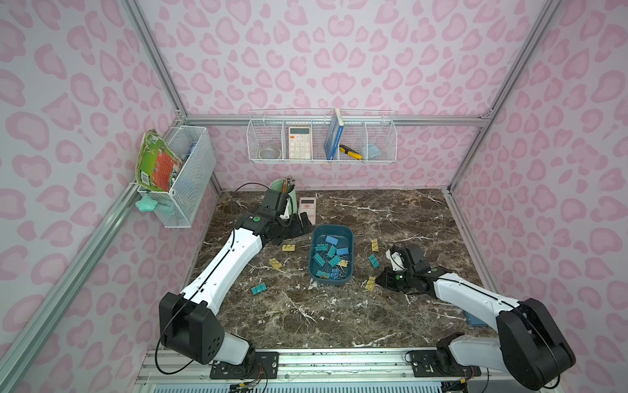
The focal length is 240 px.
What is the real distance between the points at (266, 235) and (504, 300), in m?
0.511
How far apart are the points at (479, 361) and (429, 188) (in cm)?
84.7
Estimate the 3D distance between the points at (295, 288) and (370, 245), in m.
0.351
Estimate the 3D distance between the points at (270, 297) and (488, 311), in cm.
66.7
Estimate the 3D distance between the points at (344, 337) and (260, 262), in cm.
41.9
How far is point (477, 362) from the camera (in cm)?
56.6
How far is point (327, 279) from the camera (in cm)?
89.2
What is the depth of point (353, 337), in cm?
80.2
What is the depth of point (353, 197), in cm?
120.3
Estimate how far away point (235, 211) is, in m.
1.152
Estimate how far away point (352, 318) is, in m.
0.839
